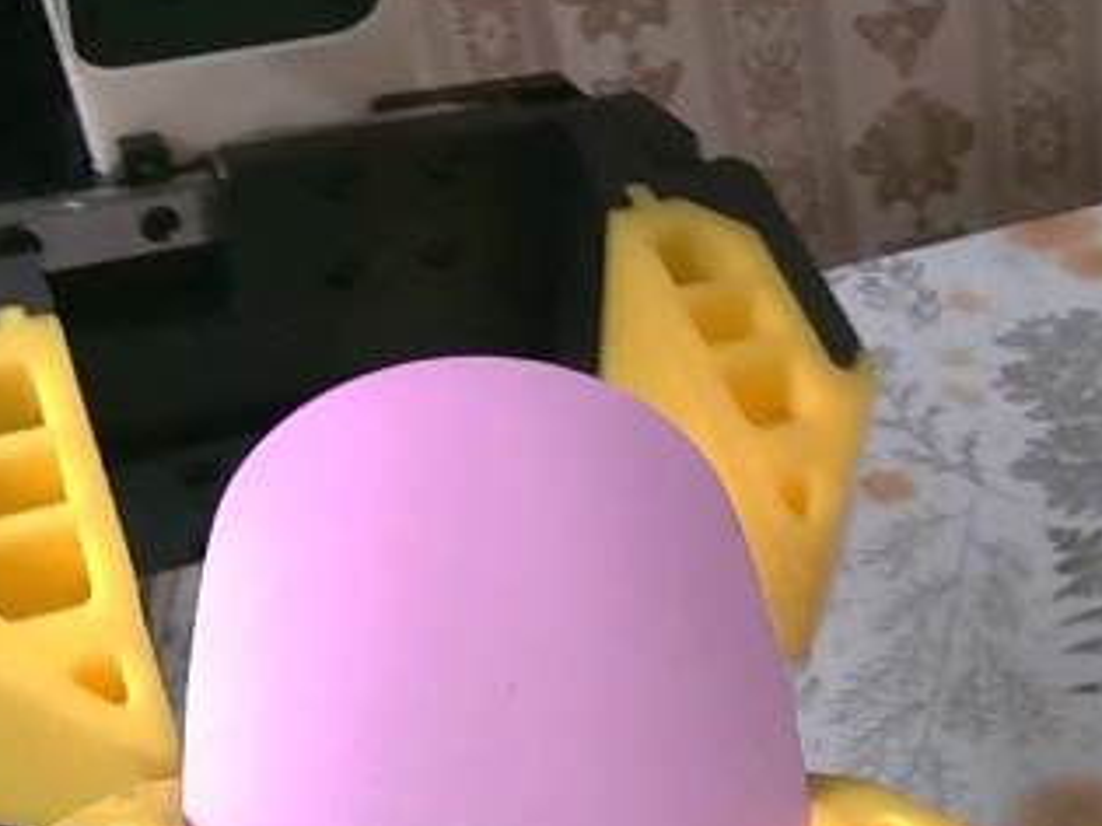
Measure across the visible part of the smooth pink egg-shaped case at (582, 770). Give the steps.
True span ≈ 3.9 cm
Edges: (187, 770), (802, 770)
Span in pixels = 802 − 187 = 615 px
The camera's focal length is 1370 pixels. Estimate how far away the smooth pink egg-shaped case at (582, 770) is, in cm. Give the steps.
Depth = focal length × true span ÷ span in pixels = 1370 × 3.9 ÷ 615 = 8.7 cm
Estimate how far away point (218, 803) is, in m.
0.08
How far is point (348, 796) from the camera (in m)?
0.08
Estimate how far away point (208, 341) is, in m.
0.20
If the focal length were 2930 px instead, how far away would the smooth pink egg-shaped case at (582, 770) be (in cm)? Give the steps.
Depth = focal length × true span ÷ span in pixels = 2930 × 3.9 ÷ 615 = 18.6 cm
